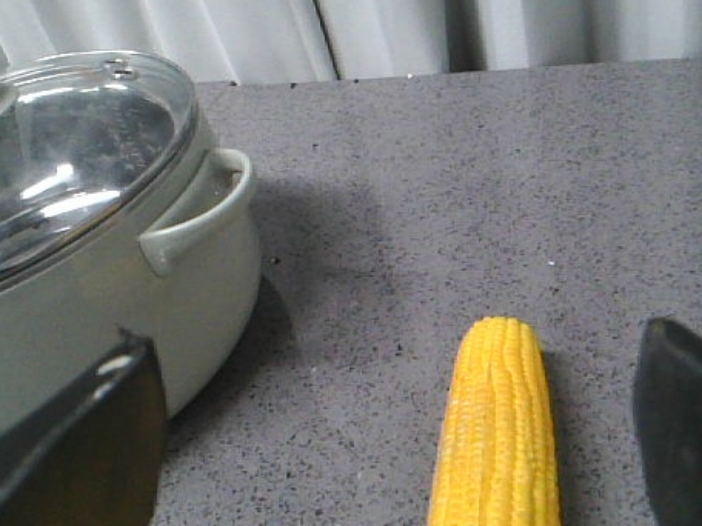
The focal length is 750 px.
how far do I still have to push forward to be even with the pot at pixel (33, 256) 189 mm
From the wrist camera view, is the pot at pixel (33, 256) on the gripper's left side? Yes
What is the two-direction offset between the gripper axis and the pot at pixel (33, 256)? 147 mm left, 71 mm down
